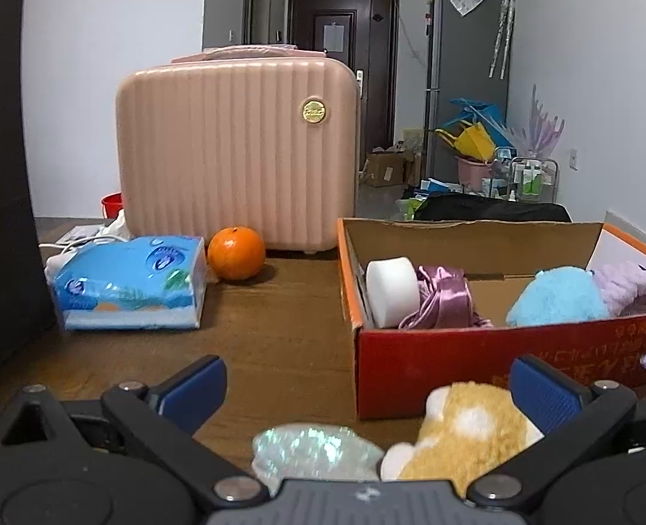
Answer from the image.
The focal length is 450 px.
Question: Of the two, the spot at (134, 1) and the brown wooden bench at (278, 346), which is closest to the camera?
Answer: The brown wooden bench at (278, 346).

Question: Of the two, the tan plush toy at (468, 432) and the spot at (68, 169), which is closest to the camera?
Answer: The tan plush toy at (468, 432).

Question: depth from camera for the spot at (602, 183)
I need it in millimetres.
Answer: Roughly 1449 mm.

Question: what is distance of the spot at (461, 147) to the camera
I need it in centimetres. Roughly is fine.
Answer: Roughly 262 cm.

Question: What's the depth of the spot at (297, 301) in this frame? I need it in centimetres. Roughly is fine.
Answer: Roughly 44 cm.

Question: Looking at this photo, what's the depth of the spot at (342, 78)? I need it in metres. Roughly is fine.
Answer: Roughly 0.46 m.

